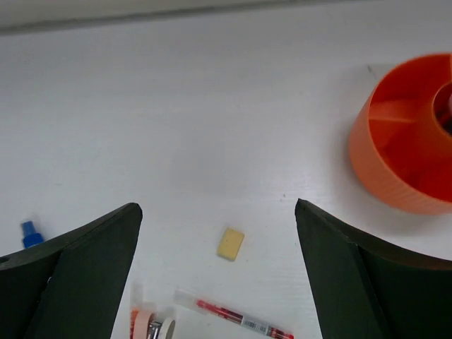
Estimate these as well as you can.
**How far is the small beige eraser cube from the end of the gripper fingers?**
18.9 cm.

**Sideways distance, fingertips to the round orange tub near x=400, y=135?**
Right 17.5 cm.

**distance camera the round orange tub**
27.1 cm.

